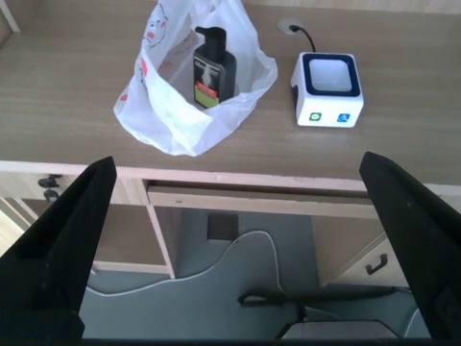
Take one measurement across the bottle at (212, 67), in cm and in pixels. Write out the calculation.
Physical size ≈ 6.2 cm
Opposite edges: (194, 67), (235, 67)
Size in pixels = 235 - 194 = 41 px
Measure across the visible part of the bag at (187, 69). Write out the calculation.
Physical size ≈ 17.0 cm
Opposite edges: (140, 51), (258, 98)
Size in pixels = sqrt((258 - 140)^2 + (98 - 51)^2) = 127 px
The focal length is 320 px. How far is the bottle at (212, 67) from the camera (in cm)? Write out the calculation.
Depth = focal length * physical size / size in pixels = 320 * 6.2 / 41 = 48.4 cm
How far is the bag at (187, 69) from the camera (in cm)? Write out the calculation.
Depth = focal length * physical size / size in pixels = 320 * 17.0 / 127 = 42.8 cm
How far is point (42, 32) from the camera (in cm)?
64.8
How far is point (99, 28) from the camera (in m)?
0.656
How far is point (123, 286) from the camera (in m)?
1.048
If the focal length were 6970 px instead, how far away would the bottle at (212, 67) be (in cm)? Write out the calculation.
Depth = focal length * physical size / size in pixels = 6970 * 6.2 / 41 = 1054.0 cm
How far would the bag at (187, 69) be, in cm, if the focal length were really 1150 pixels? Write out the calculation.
Depth = focal length * physical size / size in pixels = 1150 * 17.0 / 127 = 153.9 cm
